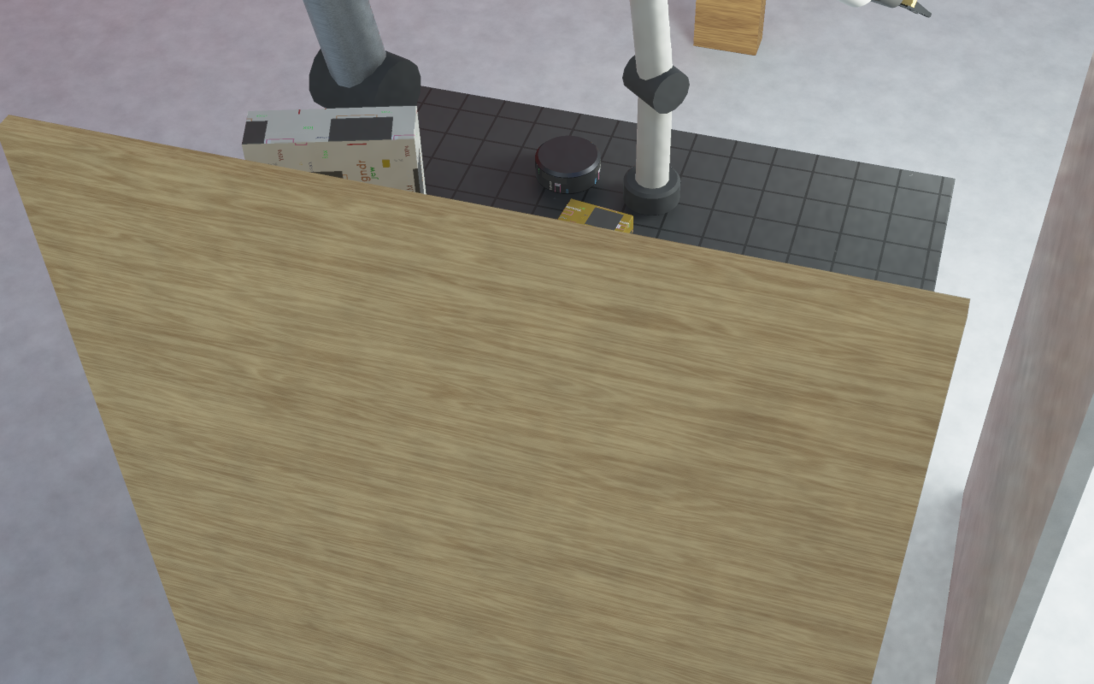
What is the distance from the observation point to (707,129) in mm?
2969

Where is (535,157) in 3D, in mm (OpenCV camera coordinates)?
(-15, -238, 1887)

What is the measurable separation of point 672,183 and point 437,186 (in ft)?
1.00

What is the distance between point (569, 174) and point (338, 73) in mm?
334

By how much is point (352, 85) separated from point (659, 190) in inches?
15.97

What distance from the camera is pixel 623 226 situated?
1.80 m

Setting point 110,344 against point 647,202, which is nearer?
point 110,344

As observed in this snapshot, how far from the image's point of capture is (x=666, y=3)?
1646mm

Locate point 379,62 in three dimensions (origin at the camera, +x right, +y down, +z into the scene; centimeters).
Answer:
(-19.4, -32.2, 168.8)

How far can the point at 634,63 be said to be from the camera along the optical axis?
5.681 ft

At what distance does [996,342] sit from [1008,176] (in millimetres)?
462

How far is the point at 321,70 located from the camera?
171.5cm

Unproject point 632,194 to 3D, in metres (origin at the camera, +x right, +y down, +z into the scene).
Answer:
(0.107, -0.185, 1.836)

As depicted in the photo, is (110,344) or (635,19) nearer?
(110,344)

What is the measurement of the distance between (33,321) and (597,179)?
1.24 meters

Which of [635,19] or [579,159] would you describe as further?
[579,159]

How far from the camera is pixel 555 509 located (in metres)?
1.36

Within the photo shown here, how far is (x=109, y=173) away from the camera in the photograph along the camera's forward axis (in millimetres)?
1218

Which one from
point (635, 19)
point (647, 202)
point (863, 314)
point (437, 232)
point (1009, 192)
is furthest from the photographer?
point (1009, 192)

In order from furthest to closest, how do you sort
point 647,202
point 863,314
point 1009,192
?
point 1009,192, point 647,202, point 863,314

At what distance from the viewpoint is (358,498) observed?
1.45 meters

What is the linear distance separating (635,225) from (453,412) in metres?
0.61

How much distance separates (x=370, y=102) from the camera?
168.8 centimetres
